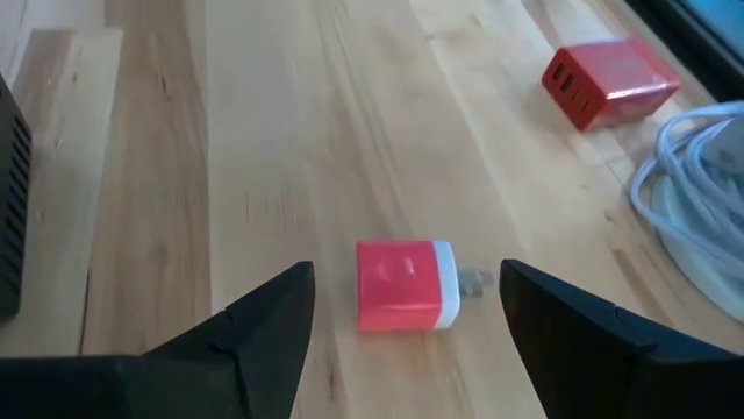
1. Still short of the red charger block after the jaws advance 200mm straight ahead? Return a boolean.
False
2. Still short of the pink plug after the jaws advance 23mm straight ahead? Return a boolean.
False
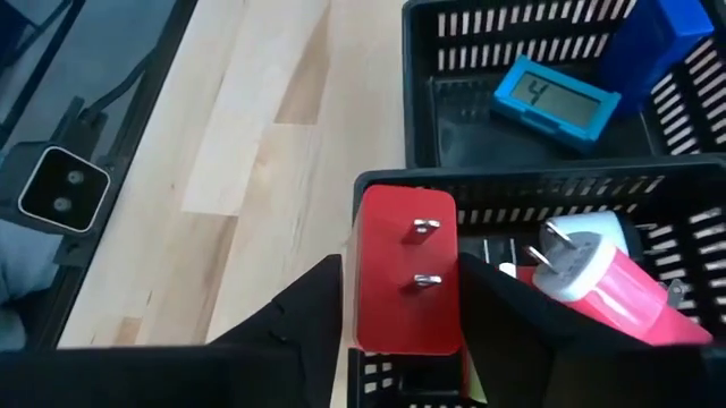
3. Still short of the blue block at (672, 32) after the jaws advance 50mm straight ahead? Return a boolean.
True
